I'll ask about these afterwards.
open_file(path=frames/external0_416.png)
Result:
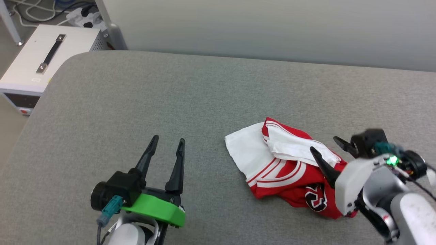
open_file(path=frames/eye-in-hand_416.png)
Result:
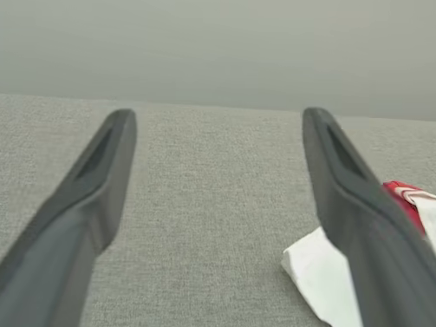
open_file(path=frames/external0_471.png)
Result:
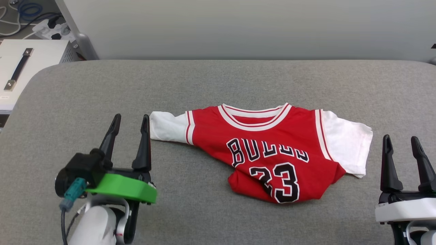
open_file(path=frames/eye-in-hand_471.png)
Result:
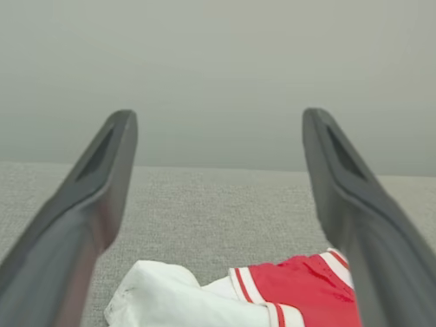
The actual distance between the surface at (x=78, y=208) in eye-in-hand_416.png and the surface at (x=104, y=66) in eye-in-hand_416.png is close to 65.1 centimetres.
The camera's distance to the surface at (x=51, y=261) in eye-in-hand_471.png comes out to 6.9 centimetres.
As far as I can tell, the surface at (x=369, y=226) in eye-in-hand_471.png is 7.7 centimetres from the camera.
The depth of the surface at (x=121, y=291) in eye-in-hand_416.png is 26.4 centimetres.
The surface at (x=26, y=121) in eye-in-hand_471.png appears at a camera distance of 68.5 centimetres.
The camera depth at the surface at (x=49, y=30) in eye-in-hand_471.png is 60.0 centimetres.
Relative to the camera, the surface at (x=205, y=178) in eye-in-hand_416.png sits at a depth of 35.9 centimetres.
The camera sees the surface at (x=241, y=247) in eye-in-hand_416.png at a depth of 30.4 centimetres.
